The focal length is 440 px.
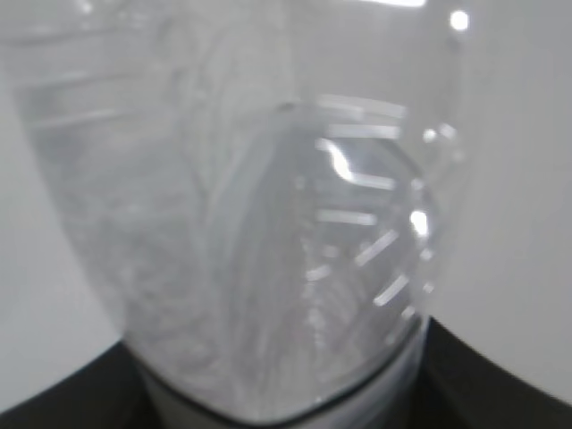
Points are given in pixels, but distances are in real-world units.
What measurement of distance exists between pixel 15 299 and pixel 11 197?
0.071 m

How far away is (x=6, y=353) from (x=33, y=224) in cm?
9.1

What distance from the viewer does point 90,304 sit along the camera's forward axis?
39.1cm

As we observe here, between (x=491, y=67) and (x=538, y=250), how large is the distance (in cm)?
16.1

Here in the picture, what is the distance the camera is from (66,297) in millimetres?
363

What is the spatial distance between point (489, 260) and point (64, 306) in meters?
0.325

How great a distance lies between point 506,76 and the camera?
0.355 metres

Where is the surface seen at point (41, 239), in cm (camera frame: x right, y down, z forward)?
(-18.7, 3.1, 33.6)

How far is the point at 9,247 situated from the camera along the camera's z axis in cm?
30.4

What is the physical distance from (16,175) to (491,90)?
365mm

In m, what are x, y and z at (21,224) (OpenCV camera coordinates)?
(-0.190, 0.019, 0.315)

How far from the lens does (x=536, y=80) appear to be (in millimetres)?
341

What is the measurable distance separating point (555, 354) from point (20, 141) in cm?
37.9

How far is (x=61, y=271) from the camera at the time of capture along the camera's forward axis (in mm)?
356

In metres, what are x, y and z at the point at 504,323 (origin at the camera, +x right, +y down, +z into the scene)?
(0.135, 0.078, 0.276)

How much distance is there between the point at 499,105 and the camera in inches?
13.56

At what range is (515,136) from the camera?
12.84 inches

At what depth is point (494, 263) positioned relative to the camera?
29.2 centimetres
